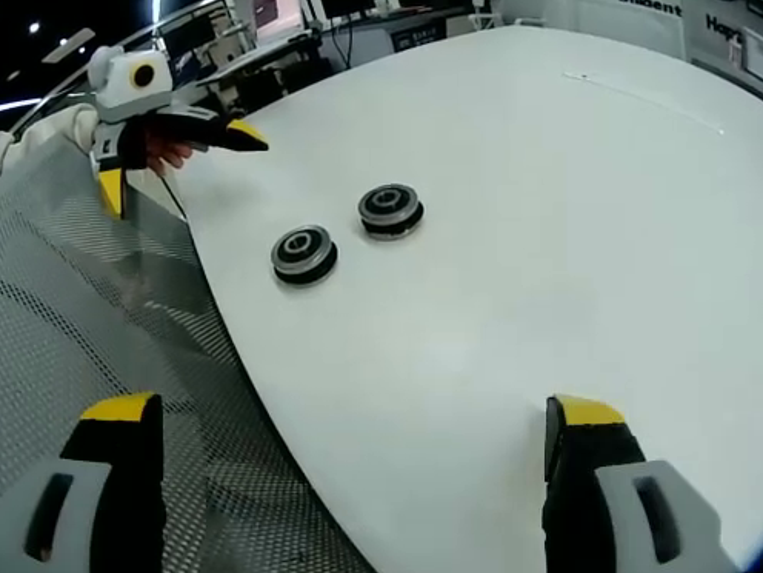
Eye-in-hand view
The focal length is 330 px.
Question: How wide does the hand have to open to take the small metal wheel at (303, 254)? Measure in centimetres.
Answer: around 4.1 centimetres

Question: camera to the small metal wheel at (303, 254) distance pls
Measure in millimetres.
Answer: around 207 millimetres

